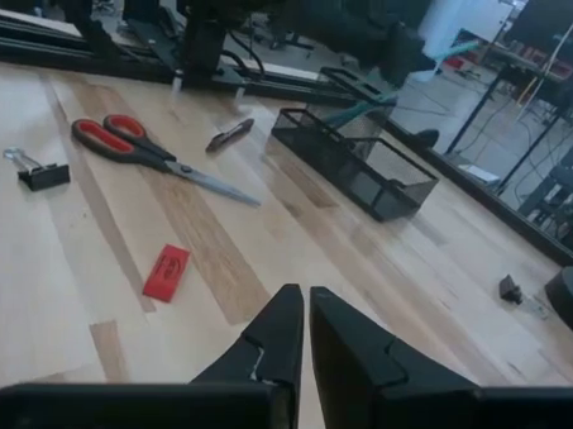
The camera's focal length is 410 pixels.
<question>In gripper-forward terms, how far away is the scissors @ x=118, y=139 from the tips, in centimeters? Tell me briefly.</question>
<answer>Measured along the approach axis, the fingertips are short of the scissors @ x=118, y=139 by 30.7cm.</answer>
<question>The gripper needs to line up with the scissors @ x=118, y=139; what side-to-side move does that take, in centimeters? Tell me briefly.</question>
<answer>The off-center distance of the scissors @ x=118, y=139 from the gripper centerline is 15.5cm to the left.</answer>
